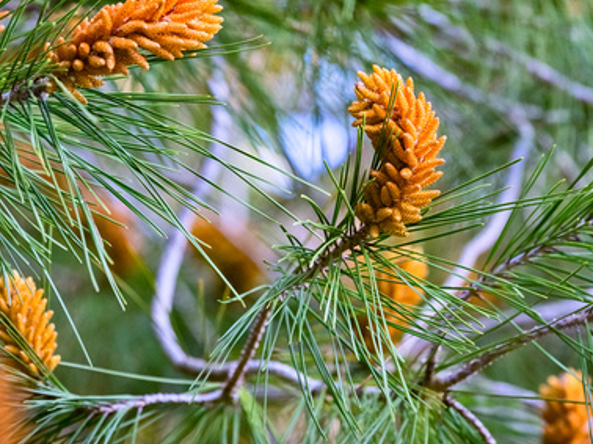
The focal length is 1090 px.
**I need to know which is nearer the camera, the male pine cone at (137, 33) or the pine twig at (574, 323).**
the male pine cone

**Work out how far the male pine cone at (137, 33) is from the pine twig at (574, 323). [centimeters] Round it.**
17 centimeters

